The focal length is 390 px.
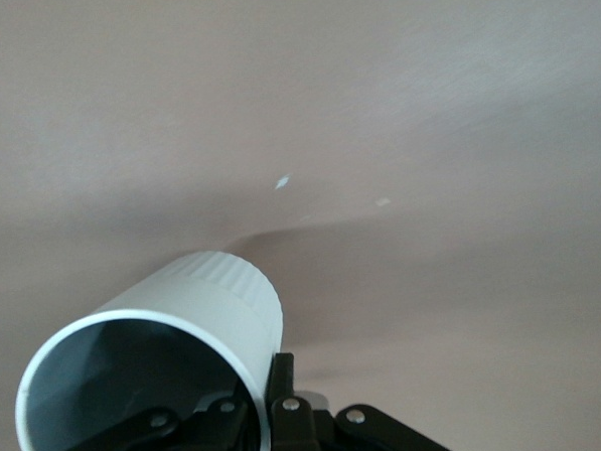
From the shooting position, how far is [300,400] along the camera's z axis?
0.388ft

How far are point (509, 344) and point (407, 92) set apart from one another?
173 mm

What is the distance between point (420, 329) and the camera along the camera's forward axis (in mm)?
253

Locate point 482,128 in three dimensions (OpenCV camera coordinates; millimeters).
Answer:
(106, -56, 227)

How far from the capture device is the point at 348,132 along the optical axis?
23.1cm

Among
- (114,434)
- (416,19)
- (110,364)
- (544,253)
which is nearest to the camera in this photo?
(114,434)

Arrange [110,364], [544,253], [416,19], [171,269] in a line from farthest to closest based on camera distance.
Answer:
[544,253], [416,19], [171,269], [110,364]

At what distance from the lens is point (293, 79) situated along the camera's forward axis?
0.227m

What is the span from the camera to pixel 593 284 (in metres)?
0.241

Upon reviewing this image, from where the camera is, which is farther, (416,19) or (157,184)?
(157,184)

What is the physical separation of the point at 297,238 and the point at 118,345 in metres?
0.117

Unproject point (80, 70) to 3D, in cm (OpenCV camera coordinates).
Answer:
(-13.2, -9.3, 23.1)

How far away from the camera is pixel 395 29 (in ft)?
0.720

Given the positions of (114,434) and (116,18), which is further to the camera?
(116,18)

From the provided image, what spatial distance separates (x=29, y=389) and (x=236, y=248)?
0.138 meters

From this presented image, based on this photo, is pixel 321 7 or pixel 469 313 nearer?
pixel 321 7

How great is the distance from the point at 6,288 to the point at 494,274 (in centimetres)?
32.3

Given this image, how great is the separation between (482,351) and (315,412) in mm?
178

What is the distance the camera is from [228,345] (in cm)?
12.2

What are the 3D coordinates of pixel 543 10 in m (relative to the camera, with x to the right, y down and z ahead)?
(0.132, -0.117, 0.214)

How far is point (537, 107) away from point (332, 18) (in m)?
0.127

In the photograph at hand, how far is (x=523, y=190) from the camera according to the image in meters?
0.233

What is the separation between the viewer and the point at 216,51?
0.226 metres
